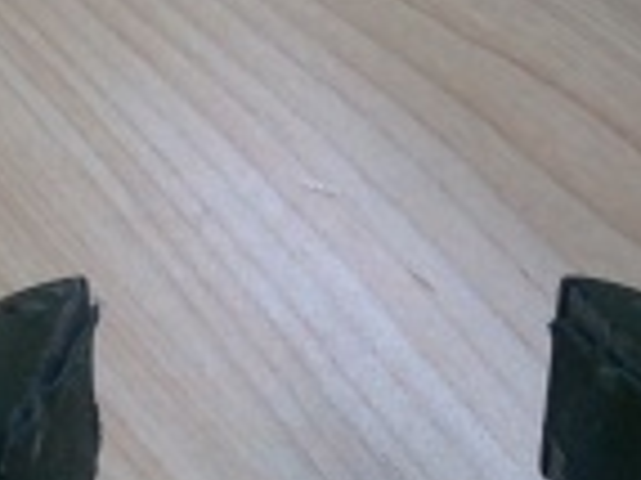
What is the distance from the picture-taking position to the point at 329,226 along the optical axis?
0.17m

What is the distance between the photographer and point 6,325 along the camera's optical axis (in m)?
0.09

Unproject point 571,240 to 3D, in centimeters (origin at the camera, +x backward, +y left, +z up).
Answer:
(-16.7, -4.2, 0.0)

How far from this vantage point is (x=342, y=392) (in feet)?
0.51

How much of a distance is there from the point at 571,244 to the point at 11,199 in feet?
0.33

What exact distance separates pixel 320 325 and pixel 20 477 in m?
0.09

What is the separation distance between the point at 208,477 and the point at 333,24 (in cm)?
9.4

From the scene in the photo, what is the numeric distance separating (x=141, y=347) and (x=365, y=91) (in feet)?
0.21

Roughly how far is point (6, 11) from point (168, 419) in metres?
0.10

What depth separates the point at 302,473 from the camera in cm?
14.9

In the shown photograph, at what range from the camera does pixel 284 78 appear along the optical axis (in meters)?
0.19

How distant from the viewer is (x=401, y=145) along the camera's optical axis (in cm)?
17.9

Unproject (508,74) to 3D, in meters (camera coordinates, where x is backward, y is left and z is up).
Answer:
(-0.186, -0.034, 0.030)

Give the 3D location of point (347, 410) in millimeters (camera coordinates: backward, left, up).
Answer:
(-154, -4, -27)

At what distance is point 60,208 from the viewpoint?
178 millimetres

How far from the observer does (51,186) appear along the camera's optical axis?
0.591 ft

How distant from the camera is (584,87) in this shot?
0.18 meters

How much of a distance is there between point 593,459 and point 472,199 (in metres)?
0.09
